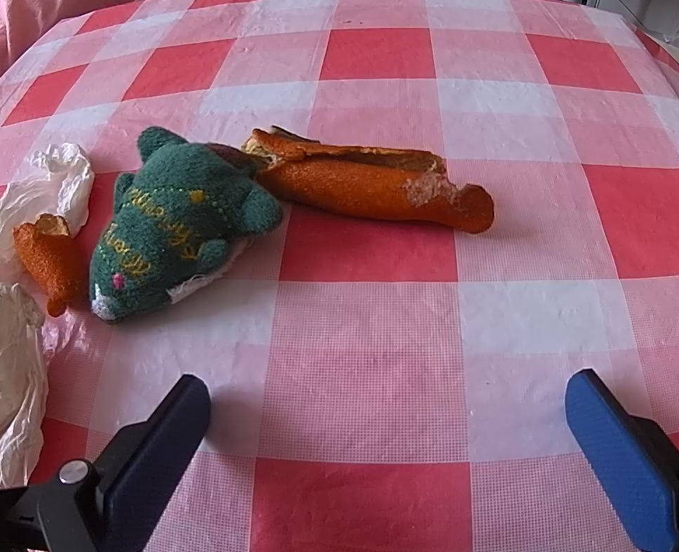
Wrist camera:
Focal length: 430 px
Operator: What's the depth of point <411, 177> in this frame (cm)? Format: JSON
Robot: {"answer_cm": 12.4}
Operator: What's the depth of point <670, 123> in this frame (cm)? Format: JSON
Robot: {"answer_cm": 15.8}
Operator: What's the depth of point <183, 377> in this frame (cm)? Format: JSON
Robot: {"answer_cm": 10.8}
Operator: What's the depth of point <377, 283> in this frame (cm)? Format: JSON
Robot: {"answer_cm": 13.2}
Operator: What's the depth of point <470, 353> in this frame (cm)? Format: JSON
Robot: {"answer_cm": 11.7}
